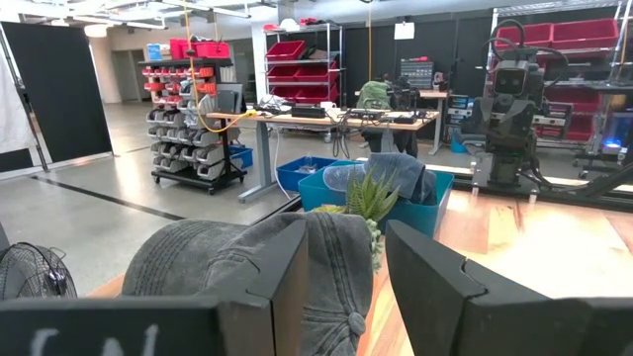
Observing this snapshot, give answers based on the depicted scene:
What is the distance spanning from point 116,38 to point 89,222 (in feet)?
13.15

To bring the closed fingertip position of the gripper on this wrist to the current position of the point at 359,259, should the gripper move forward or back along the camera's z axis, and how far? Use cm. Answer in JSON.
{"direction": "forward", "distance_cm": 17.0}

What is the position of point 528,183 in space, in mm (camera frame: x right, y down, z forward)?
(448, 5, 680)

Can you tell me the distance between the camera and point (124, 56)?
17.441 ft

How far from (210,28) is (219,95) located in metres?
3.15

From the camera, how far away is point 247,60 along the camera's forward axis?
5.32 m

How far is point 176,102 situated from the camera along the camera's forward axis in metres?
2.98

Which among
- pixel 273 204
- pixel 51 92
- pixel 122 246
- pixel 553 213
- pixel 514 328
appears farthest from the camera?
pixel 51 92

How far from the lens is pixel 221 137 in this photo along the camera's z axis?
10.279 feet

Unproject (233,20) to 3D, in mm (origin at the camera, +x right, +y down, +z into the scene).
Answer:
(-1396, -2636, 5215)

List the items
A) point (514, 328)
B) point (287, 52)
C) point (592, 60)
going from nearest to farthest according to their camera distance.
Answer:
1. point (514, 328)
2. point (592, 60)
3. point (287, 52)

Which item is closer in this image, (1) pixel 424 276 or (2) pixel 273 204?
(1) pixel 424 276

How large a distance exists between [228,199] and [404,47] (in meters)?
3.09

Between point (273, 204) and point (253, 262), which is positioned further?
point (273, 204)

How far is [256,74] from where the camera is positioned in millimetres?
5225

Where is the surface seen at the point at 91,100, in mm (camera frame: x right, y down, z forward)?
(-3004, -1066, 4183)

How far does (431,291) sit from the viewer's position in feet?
0.24

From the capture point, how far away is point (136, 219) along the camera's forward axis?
2620mm

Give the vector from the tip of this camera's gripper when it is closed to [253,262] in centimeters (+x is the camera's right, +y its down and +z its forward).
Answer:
(-2.5, 0.0, -3.5)

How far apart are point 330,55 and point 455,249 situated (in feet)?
14.72

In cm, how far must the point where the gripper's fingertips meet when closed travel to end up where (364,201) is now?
32.3

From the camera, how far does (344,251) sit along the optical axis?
28.0cm

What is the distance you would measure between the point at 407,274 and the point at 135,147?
5628 millimetres

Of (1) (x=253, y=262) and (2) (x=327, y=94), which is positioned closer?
(1) (x=253, y=262)

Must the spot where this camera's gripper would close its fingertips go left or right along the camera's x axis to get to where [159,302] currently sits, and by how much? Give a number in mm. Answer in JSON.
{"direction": "left", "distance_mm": 28}

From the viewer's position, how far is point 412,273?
8.2cm

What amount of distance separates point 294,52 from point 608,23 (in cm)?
366.0
